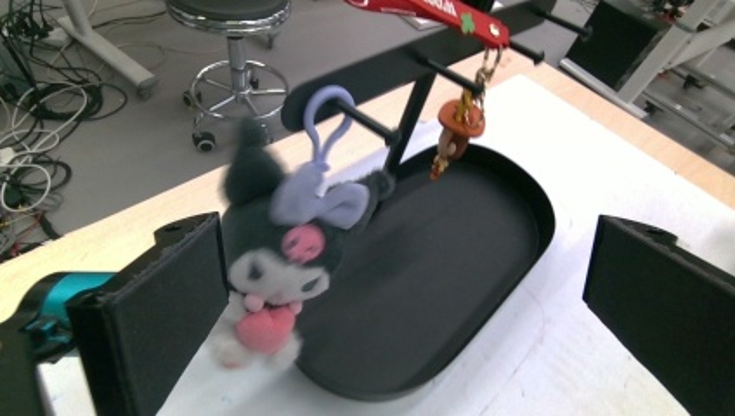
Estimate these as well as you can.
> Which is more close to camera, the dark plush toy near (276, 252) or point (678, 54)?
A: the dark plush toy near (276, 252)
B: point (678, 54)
A: the dark plush toy near (276, 252)
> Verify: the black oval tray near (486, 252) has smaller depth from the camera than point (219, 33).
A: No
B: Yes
B: Yes
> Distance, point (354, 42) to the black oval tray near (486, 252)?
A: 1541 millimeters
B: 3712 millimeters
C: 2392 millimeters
A: 1541 millimeters
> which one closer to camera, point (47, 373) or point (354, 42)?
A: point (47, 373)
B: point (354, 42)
A: point (47, 373)
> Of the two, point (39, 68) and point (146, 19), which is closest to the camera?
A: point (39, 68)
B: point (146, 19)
A: point (39, 68)
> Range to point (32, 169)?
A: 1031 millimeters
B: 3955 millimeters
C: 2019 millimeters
A: 1031 millimeters
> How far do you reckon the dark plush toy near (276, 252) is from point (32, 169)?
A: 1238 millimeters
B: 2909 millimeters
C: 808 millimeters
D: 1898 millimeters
A: 1238 millimeters
